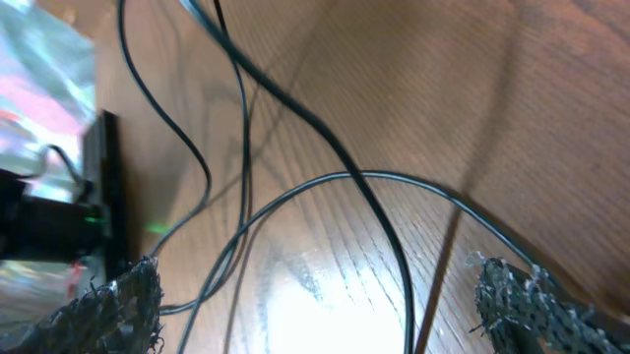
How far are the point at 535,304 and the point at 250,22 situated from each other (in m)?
0.360

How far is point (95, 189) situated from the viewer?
14.67 inches

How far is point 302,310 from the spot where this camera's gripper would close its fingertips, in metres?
0.124

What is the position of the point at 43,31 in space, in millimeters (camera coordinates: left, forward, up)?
(574, 678, 308)

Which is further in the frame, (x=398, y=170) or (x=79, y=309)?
(x=398, y=170)

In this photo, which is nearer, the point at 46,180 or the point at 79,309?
the point at 79,309

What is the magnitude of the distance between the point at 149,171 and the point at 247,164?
16.5 centimetres

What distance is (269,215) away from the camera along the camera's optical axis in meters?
0.248

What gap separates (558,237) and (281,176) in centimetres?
17.8

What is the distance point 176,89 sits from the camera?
1.300ft

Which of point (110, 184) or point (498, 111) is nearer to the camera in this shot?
point (498, 111)

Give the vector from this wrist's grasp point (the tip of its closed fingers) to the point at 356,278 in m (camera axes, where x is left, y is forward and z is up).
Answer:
(-0.027, 0.099, -0.028)

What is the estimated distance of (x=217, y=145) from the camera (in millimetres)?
314

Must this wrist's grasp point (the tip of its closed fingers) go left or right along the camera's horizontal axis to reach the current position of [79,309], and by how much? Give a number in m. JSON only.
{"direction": "left", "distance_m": 0.049}

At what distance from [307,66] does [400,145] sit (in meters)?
0.119

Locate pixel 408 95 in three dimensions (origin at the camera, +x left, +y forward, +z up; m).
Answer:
(-0.064, 0.212, 0.053)

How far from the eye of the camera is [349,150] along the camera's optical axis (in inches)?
8.83

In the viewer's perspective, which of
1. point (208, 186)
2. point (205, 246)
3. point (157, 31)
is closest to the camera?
point (205, 246)

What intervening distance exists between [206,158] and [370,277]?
0.672ft

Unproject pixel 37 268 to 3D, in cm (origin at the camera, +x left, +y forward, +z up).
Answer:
(26.7, 30.8, -9.1)

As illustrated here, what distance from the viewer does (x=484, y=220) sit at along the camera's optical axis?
0.536ft

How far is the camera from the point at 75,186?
0.381m

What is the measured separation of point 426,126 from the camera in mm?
198

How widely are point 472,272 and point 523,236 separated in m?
0.030

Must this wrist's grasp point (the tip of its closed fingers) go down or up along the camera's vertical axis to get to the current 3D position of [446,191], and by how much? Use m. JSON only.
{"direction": "up", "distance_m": 0.026}

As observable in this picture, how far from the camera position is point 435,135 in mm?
193

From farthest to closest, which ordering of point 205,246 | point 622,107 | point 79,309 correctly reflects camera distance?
1. point 205,246
2. point 622,107
3. point 79,309
